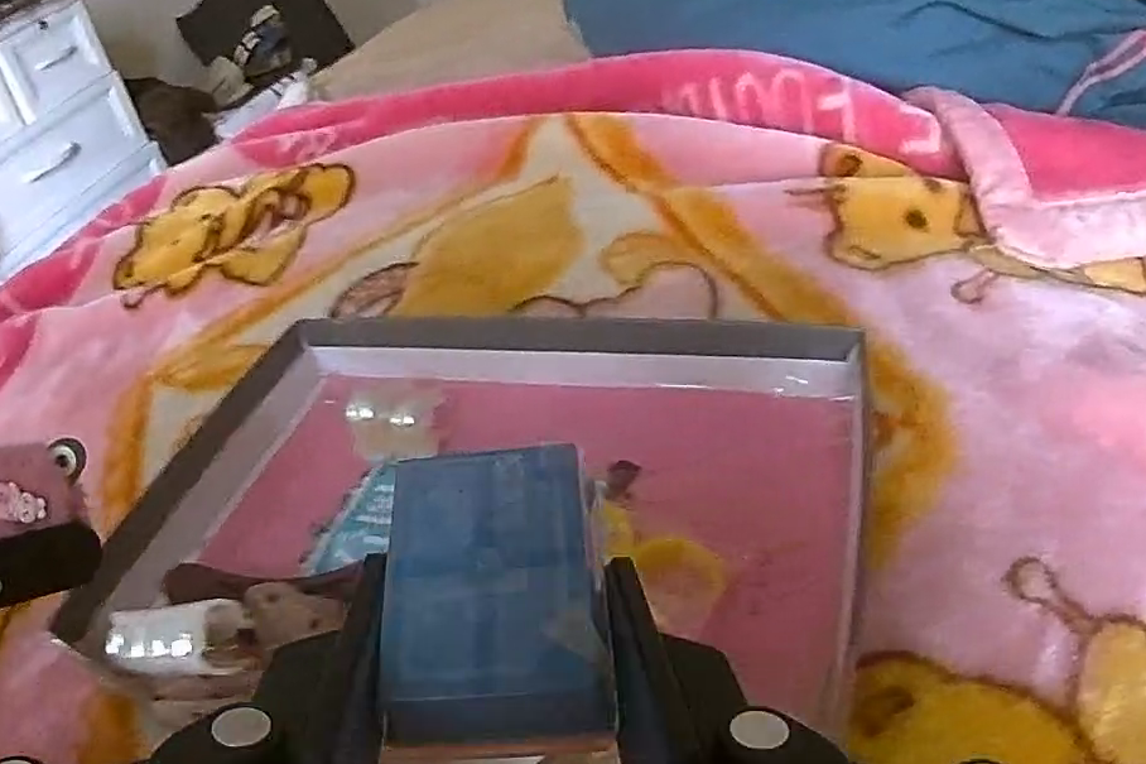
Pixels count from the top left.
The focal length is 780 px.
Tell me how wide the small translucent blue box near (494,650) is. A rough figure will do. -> Approximately 3 cm
